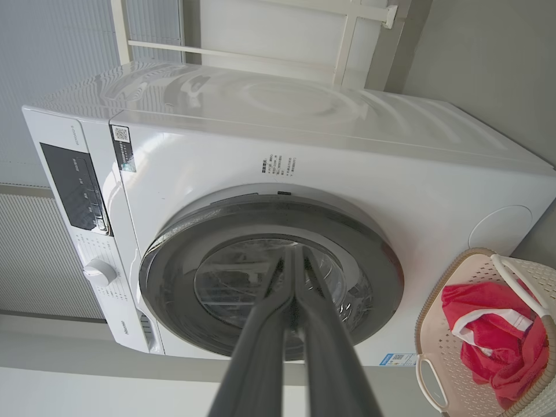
the surface at (412,249) z-depth: 46.6cm
viewer distance to the surface at (256,176): 40.9cm
the surface at (189,293) camera range: 49.6cm
sensor-to-surface at (456,16) distance: 81.7cm
measured depth of the surface at (149,37): 112.7cm
dist the surface at (350,276) to the surface at (412,249): 11.3cm
farther from viewpoint the surface at (350,276) vs the surface at (47,71): the surface at (47,71)
